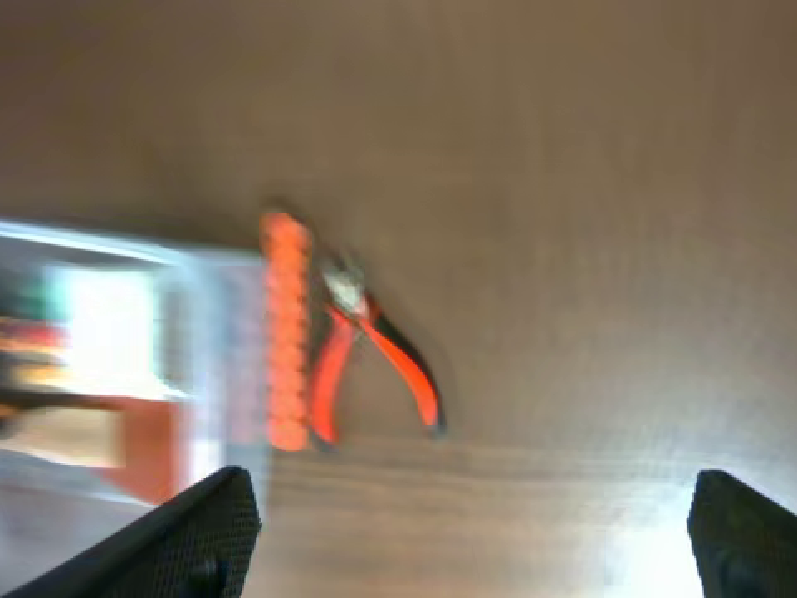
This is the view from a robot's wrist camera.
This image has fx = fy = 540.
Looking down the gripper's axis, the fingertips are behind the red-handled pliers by 190 millimeters.
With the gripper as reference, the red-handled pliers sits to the left.
